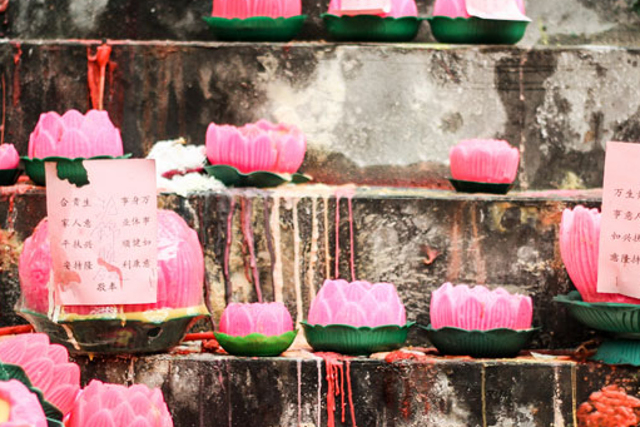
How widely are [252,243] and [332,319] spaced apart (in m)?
0.37

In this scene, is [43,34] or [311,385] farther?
[43,34]

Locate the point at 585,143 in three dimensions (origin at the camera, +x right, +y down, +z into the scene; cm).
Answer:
(62, -16, 320)

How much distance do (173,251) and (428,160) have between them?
30.3 inches

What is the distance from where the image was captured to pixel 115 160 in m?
2.57

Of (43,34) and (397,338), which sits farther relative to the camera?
(43,34)

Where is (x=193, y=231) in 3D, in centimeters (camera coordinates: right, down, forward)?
(-27, 4, 288)

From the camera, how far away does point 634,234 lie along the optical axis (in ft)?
8.43

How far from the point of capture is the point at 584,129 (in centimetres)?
320

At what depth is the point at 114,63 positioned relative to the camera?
325 centimetres

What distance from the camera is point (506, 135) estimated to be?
3202 mm

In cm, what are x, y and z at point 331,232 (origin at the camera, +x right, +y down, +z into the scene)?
(3, 4, 305)

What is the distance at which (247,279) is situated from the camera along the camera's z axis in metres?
3.06

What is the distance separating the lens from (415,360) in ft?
9.07

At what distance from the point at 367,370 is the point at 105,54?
1032 mm

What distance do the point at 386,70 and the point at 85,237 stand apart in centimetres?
94

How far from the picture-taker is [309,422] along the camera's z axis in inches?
109

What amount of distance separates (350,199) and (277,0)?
0.53 m

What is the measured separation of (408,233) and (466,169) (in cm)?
19

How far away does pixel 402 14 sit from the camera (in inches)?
127
